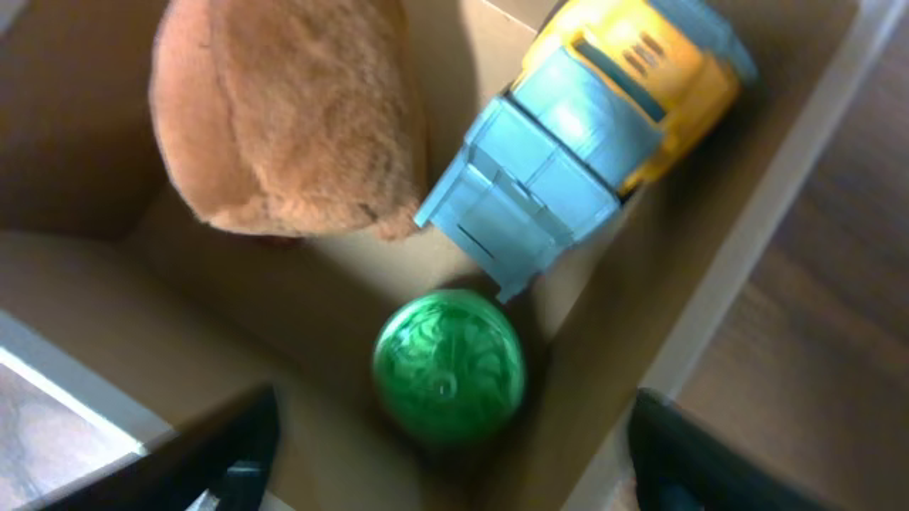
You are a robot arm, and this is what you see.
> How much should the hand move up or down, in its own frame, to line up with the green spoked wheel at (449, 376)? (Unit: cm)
Shift 3.0 cm down.
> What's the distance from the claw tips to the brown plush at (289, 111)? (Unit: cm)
About 9.1 cm straight-line.
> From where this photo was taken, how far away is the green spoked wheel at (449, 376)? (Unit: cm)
15.4 cm.
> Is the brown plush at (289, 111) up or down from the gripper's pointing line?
Move up.
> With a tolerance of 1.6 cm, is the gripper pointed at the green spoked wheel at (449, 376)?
No.
